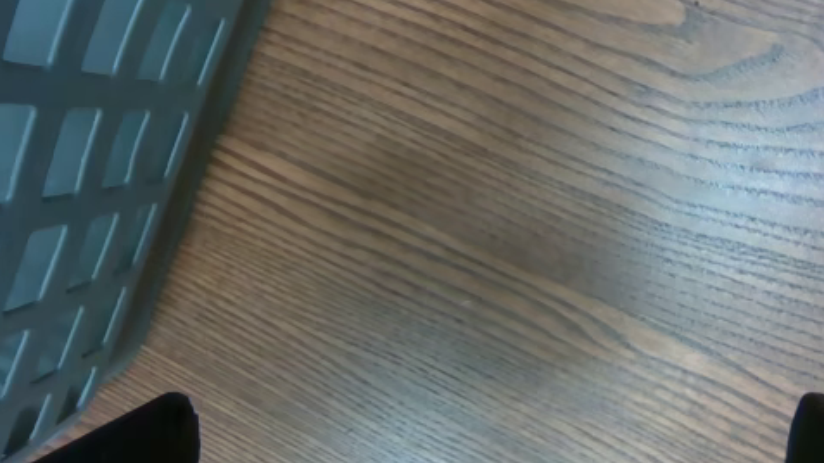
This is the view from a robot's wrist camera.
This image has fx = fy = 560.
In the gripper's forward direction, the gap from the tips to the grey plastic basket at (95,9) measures 8.1 centimetres.
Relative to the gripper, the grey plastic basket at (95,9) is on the left.
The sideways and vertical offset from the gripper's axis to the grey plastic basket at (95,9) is 9.9 centimetres to the left and 5.9 centimetres up.
